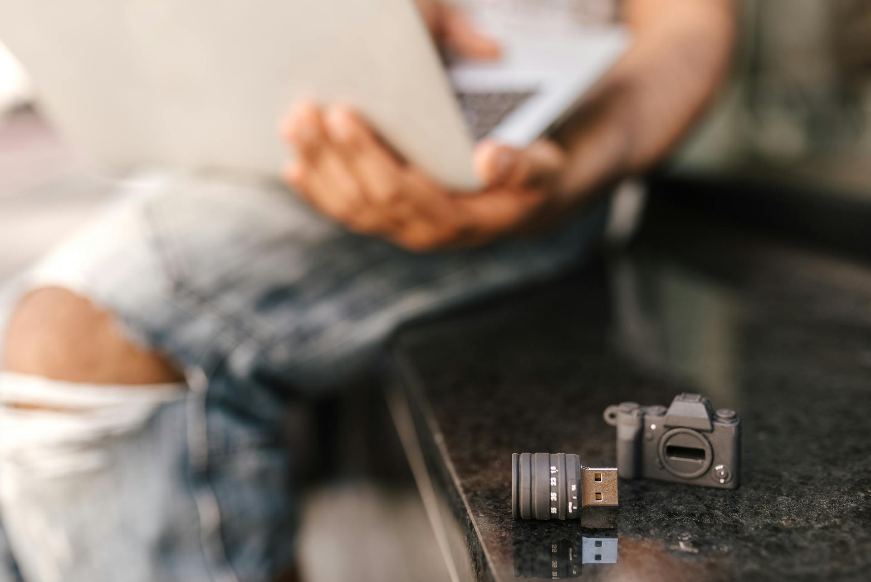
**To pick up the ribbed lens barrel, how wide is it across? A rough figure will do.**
2 centimetres

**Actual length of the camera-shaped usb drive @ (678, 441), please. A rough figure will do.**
4 centimetres

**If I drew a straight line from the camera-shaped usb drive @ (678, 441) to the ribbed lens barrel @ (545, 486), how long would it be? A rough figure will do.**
5 centimetres

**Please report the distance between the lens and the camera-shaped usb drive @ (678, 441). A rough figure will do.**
33 centimetres

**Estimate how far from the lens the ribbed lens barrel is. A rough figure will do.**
31 centimetres

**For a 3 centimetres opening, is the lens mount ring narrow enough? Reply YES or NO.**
YES

